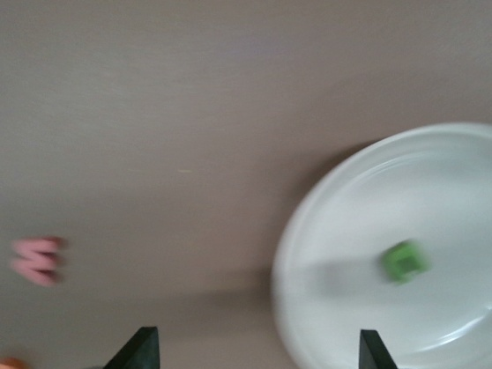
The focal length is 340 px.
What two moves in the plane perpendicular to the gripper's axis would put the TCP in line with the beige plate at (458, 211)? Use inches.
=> Right by 5.0 in and up by 2.1 in
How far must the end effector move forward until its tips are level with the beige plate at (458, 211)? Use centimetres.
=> Approximately 6.4 cm
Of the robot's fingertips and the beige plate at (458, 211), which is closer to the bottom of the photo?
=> The robot's fingertips
